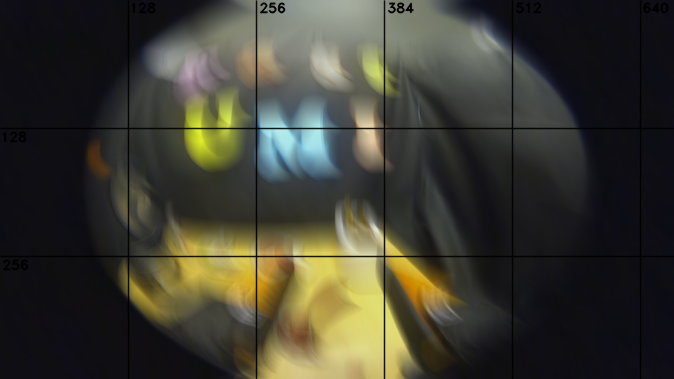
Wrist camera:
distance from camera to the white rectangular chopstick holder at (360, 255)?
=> 0.404 meters
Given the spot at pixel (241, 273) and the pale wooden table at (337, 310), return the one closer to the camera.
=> the pale wooden table at (337, 310)
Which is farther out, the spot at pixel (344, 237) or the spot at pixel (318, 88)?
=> the spot at pixel (318, 88)
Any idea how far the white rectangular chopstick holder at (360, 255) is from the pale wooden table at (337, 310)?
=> 0.179 meters
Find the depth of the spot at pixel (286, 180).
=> 0.771 meters
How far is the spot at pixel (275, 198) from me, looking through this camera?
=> 0.773 meters
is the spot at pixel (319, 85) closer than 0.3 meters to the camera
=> no
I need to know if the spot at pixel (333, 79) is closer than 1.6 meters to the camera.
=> yes
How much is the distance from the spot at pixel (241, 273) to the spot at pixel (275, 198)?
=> 0.438 meters
